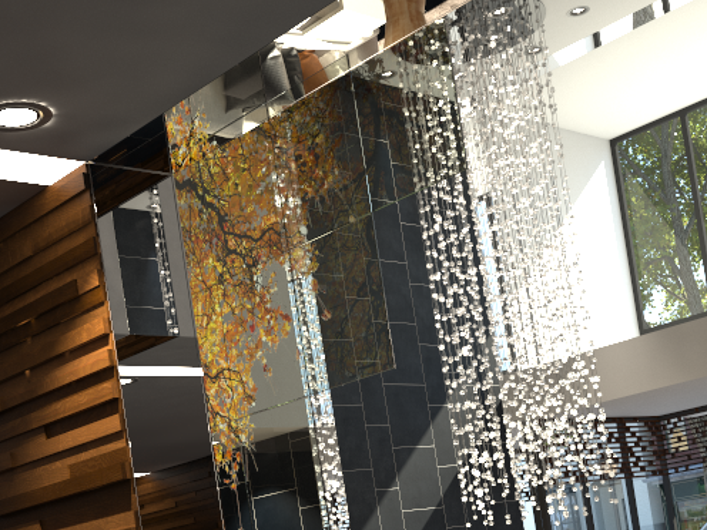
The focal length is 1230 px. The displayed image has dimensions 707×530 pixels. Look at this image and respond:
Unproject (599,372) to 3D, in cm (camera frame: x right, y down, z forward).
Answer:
(228, 100, 1156)

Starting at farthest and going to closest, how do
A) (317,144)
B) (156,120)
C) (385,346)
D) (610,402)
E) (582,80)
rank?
(582,80) > (610,402) > (317,144) > (385,346) > (156,120)

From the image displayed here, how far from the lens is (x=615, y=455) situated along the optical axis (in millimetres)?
13005

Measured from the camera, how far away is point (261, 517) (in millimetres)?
4892

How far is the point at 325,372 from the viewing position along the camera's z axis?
15.4 feet

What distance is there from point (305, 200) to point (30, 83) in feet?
5.92

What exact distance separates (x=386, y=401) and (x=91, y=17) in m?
8.10

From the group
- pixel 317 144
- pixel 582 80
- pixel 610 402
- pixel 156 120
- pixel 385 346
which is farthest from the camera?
pixel 582 80

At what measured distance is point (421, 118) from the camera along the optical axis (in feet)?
14.6

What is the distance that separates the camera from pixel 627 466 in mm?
12928

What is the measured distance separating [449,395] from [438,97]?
20.0 feet

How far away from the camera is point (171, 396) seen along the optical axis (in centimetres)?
364

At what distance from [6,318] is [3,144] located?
68cm

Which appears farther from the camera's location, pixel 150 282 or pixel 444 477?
pixel 444 477

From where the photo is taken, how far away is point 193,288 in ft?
17.3

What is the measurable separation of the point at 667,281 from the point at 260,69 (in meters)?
11.2

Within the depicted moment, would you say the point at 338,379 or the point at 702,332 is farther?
the point at 702,332

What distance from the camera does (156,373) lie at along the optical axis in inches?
143

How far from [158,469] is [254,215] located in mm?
1700

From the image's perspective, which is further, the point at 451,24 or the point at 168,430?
the point at 451,24

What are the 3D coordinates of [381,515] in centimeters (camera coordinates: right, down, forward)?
(24, 209, 1030)

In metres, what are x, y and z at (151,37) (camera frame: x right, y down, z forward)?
(-0.47, -0.51, 3.02)

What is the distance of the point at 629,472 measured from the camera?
42.4 feet
